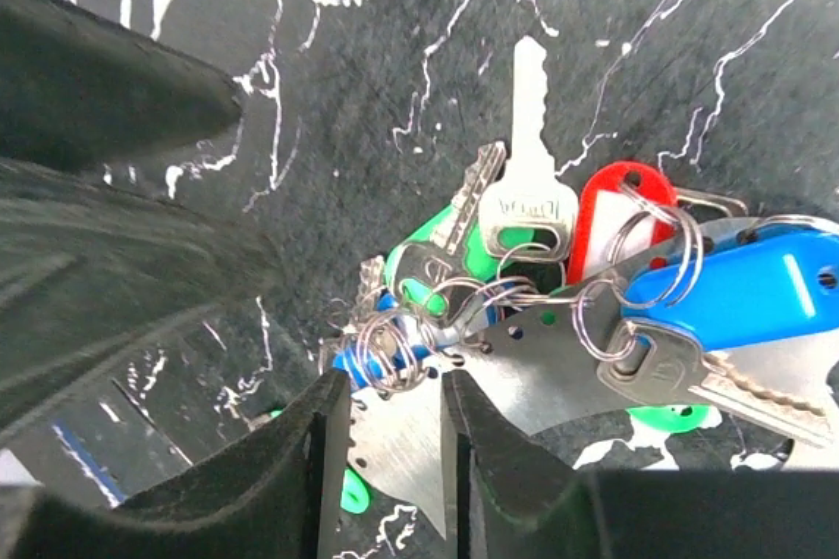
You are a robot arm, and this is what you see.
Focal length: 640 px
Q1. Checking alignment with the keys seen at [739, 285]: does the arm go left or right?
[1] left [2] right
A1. [2]

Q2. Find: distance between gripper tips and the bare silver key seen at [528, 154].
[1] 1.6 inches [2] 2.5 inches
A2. [2]

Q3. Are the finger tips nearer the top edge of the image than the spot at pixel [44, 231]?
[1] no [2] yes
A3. [1]

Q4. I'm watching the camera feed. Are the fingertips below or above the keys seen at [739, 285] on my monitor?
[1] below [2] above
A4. [1]

